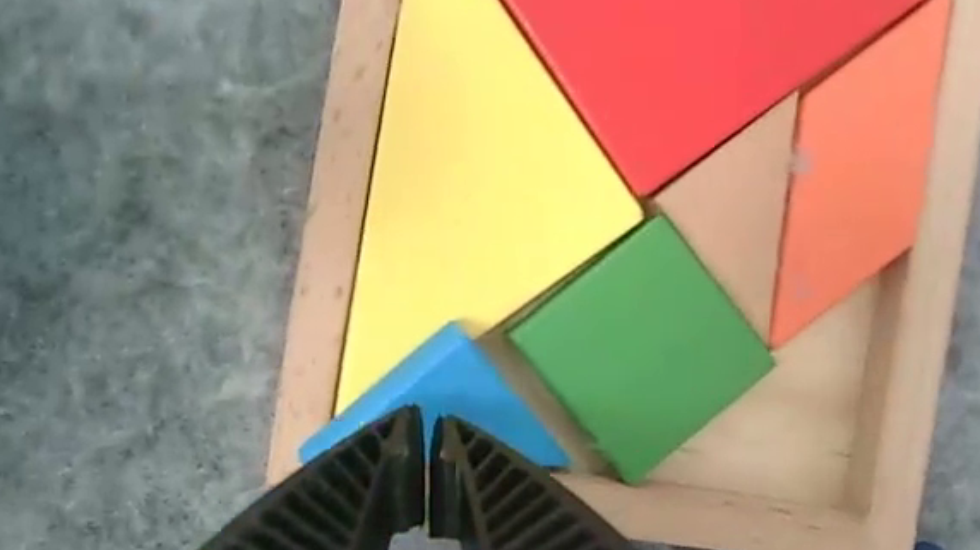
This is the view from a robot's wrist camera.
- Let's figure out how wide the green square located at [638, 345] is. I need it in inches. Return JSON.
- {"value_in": 1.4}
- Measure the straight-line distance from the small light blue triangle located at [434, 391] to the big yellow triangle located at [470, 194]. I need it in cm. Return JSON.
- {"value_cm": 3.7}
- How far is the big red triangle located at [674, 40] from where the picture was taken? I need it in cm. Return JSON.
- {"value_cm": 14.5}
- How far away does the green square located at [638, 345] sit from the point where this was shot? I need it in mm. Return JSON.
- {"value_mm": 144}
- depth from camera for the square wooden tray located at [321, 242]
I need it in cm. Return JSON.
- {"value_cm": 13.9}
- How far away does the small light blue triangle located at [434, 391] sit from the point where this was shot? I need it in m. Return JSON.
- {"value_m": 0.135}
